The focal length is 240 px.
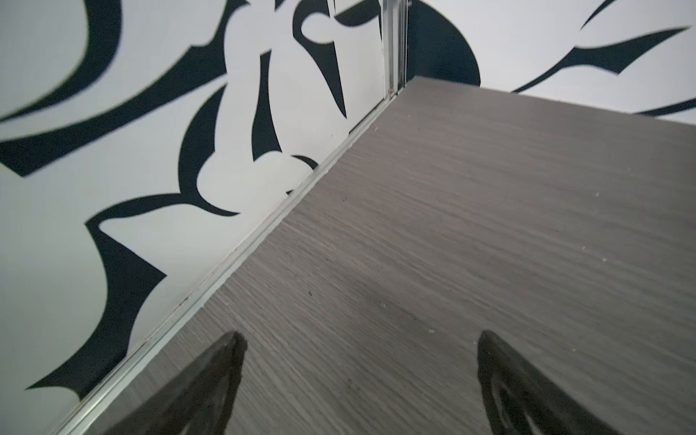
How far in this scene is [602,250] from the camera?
210 mm

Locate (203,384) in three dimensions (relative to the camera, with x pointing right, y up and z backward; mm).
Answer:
(-46, -50, -73)

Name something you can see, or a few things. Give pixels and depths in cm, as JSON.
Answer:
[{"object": "black-and-white wall", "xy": [113, 196], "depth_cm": 20.6}]

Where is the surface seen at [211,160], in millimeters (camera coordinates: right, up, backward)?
(-158, 48, -263)

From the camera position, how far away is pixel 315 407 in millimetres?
168

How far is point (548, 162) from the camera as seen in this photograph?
282 millimetres

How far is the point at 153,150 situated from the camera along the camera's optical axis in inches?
8.57

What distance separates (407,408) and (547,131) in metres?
0.341

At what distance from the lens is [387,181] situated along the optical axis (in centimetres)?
29.5

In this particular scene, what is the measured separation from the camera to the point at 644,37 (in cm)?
28.7

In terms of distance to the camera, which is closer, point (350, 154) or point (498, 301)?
point (498, 301)

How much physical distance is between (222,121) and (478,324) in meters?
0.300

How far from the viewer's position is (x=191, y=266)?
28.5 cm

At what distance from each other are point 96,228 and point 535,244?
0.382 metres

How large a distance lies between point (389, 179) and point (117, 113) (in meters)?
0.254

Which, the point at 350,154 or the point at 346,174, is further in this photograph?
the point at 350,154

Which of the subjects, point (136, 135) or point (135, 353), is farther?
point (135, 353)

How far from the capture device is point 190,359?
197 mm
